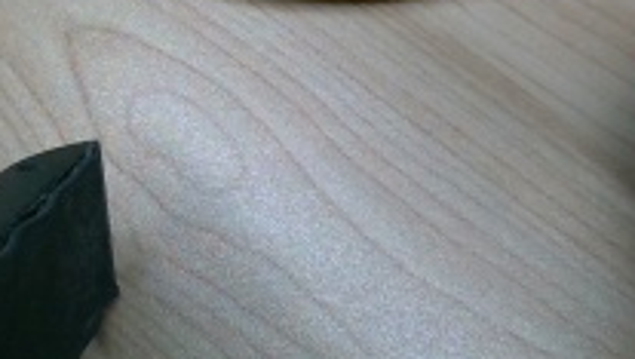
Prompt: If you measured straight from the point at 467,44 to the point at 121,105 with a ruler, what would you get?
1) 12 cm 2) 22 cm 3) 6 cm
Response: 3

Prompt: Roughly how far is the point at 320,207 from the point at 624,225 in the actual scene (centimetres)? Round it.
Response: 5 cm

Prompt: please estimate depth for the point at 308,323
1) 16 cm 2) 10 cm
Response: 2

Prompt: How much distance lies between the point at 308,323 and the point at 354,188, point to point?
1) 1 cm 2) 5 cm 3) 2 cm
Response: 3

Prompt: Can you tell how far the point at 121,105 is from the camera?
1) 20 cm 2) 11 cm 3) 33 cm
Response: 2

